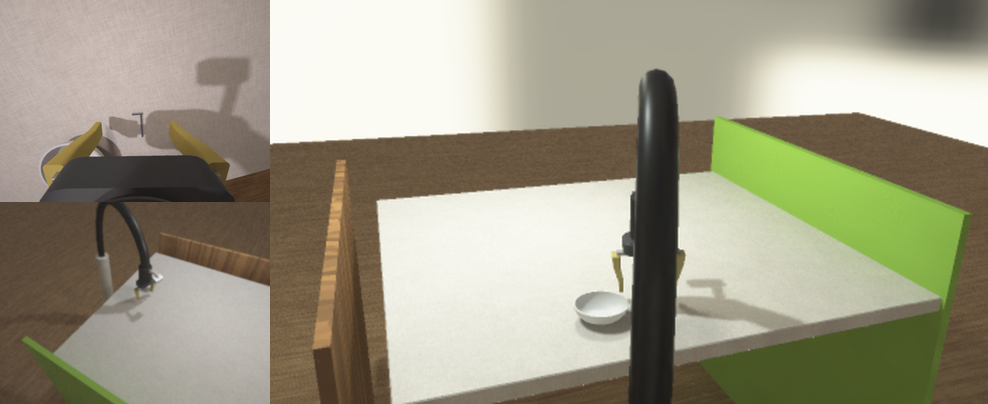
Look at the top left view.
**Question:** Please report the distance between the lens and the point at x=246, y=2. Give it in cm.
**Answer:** 13.9 cm

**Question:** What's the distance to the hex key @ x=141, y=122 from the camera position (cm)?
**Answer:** 17.3 cm

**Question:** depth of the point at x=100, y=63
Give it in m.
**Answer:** 0.153 m

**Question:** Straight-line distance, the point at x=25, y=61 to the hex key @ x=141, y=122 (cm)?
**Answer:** 17.3 cm

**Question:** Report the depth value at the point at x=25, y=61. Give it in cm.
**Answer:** 15.0 cm

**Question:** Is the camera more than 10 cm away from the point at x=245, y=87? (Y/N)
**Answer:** Y

